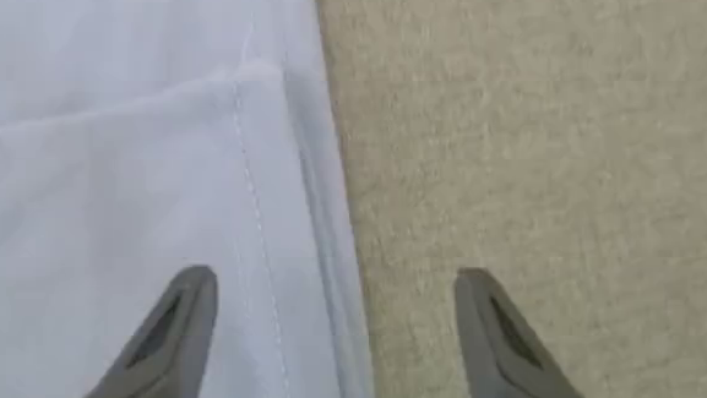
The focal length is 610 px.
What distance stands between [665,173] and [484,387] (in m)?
0.089

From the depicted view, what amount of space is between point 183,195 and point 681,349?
11.9 cm

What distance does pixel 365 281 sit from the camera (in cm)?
13.5

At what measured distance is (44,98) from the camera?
0.141m

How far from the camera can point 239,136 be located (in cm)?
13.9

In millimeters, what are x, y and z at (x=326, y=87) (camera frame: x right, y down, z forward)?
(-6, -26, 145)

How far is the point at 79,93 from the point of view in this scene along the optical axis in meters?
0.142

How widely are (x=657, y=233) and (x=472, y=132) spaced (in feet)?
0.162

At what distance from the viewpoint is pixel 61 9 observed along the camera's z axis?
148 millimetres

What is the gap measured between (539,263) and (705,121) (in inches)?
2.25

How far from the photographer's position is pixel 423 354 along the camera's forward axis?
13.2 cm

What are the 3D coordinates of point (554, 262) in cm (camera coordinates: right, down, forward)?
(4.6, 1.5, 14.0)

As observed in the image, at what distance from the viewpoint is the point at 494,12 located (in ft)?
0.517

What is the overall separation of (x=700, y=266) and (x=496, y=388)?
0.085 meters

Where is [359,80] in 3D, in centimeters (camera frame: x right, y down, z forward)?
(0.1, -2.9, 15.0)

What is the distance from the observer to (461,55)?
0.503ft

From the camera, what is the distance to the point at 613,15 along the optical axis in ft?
0.524

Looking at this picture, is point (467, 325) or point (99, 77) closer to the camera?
point (467, 325)

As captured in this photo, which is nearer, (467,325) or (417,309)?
(467,325)

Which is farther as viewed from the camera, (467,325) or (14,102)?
(14,102)

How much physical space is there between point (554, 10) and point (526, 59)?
0.64 inches
